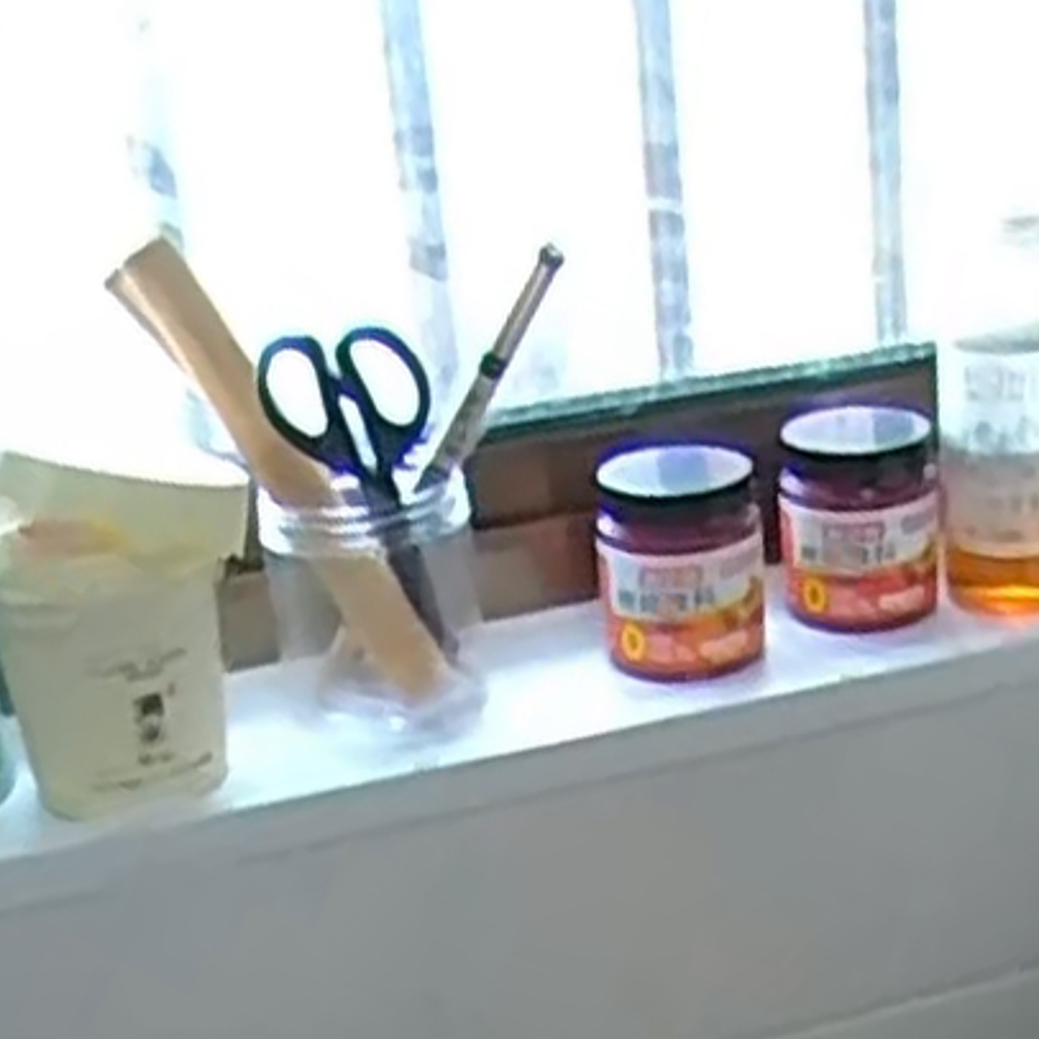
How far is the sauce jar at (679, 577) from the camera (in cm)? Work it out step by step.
Opposite edges: (679, 442), (679, 682)
Actual size: about 10.3 cm
Apparent size = 682 - 442 = 240 px
Focal length: about 1860 px
Depth = focal length * actual size / apparent size = 1860 * 10.3 / 240 = 79.8 cm
